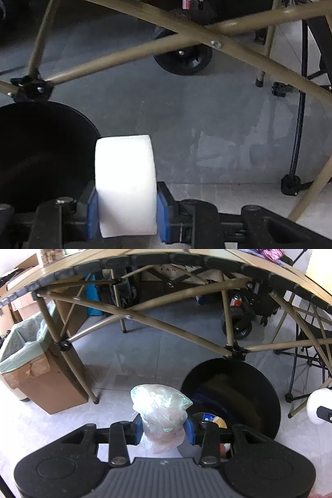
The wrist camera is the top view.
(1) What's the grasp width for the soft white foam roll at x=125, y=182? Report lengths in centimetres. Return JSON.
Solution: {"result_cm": 2.7}
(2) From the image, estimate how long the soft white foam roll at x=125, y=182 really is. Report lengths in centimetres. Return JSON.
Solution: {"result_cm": 4.8}
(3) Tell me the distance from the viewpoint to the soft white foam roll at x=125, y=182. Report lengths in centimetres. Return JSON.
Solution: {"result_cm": 12.5}
